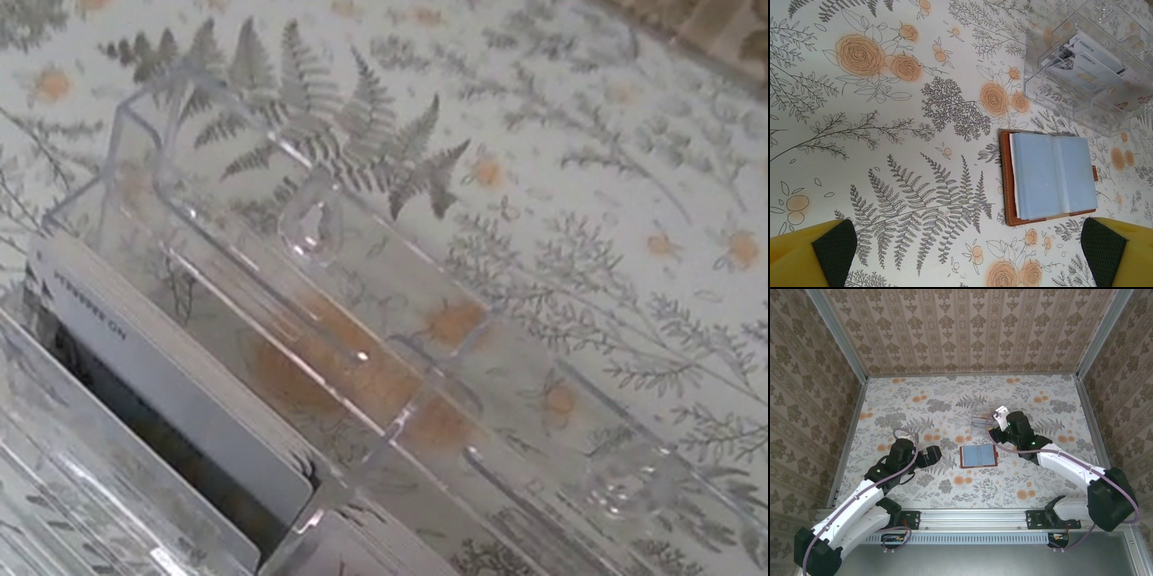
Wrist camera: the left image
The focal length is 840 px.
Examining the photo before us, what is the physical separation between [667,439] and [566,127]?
15.4 centimetres

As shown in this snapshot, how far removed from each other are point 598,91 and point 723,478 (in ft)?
0.64

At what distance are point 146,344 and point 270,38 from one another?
224 mm

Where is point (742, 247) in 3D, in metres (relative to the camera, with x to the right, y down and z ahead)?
(0.155, -0.016, 0.384)

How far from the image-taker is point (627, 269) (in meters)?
0.36

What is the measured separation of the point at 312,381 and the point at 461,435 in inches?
2.13

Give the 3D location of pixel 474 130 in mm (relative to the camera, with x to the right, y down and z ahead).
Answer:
(38, -68, 379)

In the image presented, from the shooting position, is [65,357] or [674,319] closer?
[65,357]

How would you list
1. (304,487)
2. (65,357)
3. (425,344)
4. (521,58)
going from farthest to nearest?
(521,58), (425,344), (65,357), (304,487)

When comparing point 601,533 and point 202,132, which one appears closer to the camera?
point 601,533

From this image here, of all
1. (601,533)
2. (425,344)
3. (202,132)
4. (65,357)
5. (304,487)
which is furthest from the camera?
(202,132)

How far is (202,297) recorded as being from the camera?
0.29 metres

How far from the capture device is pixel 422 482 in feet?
0.90

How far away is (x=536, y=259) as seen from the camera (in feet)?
1.14

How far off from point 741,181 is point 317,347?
0.23 meters

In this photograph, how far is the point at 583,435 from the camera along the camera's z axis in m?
0.30

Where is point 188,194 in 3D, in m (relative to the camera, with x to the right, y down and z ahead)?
(-0.074, -0.035, 0.313)

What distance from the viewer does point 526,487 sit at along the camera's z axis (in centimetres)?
28.5

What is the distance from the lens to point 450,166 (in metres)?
0.36

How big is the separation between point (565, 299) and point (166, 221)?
156 millimetres

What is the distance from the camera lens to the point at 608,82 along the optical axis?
1.392ft

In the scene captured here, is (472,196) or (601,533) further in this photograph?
(472,196)

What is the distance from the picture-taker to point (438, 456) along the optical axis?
282 mm
